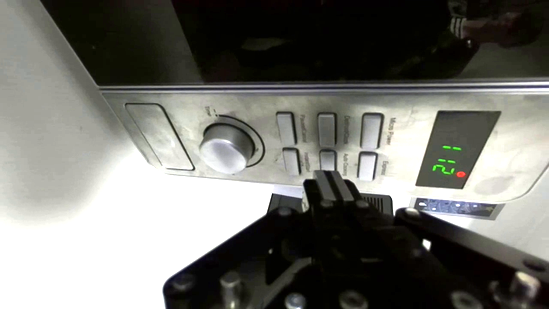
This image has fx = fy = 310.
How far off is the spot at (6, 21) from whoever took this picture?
5.6 in
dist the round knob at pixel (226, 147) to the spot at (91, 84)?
3.6 in
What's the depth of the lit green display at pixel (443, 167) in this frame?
6.3 in
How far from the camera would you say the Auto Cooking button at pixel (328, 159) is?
6.8 in
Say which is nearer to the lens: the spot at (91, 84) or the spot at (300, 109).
The spot at (300, 109)
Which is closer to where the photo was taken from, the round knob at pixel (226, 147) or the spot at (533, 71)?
The spot at (533, 71)
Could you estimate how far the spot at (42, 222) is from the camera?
6.5 in
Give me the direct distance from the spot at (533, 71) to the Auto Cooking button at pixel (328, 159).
3.7 in
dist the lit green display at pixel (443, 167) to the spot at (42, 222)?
8.3 in
